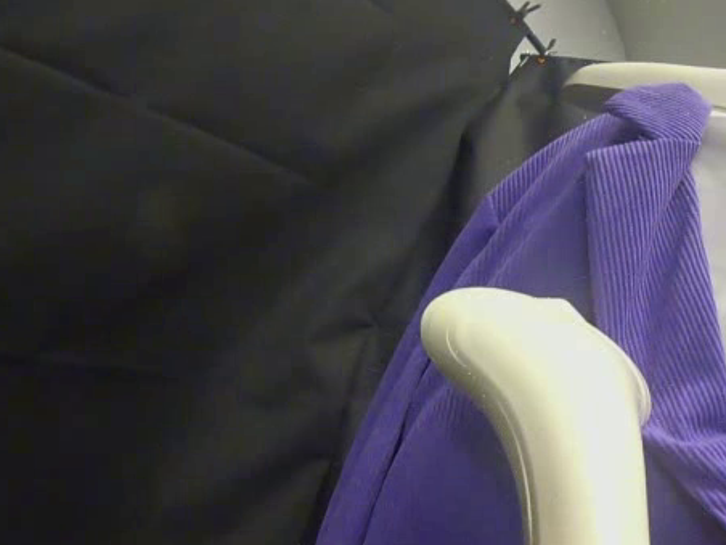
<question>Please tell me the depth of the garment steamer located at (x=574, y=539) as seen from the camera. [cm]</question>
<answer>9.6 cm</answer>
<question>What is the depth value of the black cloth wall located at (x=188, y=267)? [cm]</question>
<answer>70.8 cm</answer>
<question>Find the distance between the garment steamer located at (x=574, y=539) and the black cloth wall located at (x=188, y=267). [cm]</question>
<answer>68.3 cm</answer>
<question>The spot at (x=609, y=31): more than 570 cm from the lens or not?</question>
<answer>No</answer>
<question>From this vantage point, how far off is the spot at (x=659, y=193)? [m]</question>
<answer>0.239 m</answer>
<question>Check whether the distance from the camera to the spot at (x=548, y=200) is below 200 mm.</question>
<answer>No</answer>
